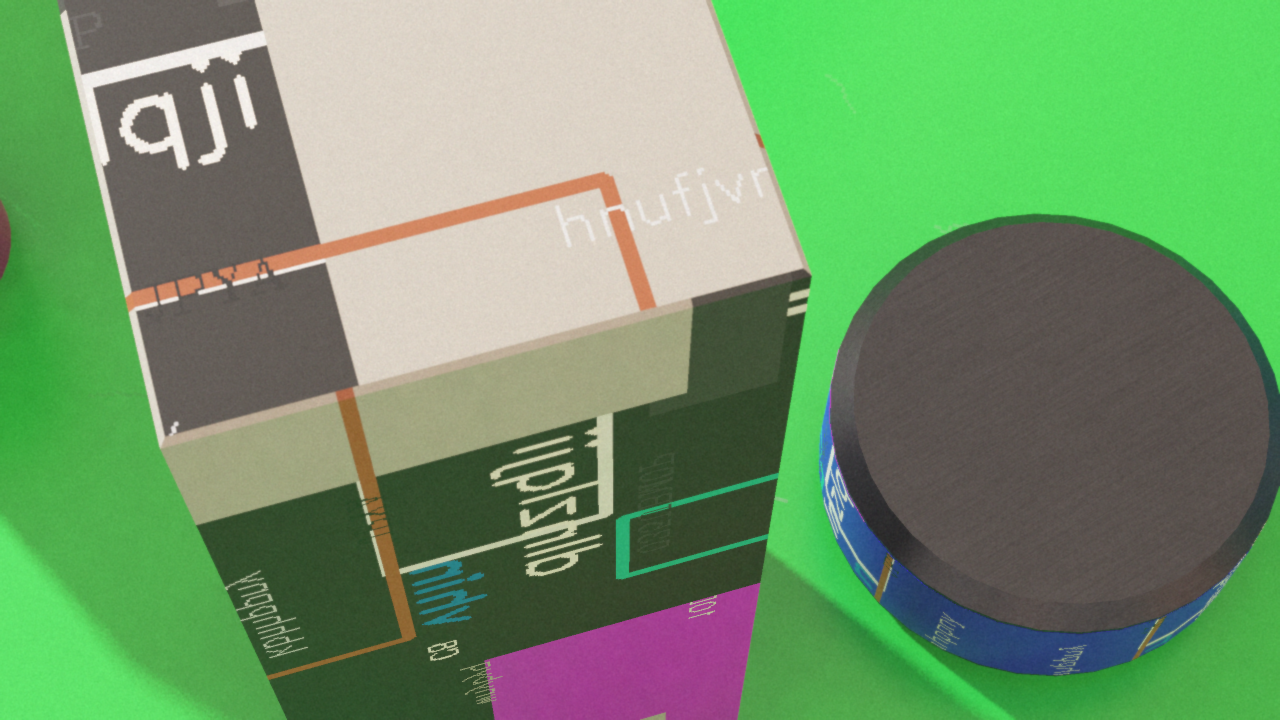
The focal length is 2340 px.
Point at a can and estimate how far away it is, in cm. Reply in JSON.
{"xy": [1048, 443], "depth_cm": 42.9}
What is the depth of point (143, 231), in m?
0.256
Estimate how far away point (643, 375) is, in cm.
26.6
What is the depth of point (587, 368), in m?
0.260
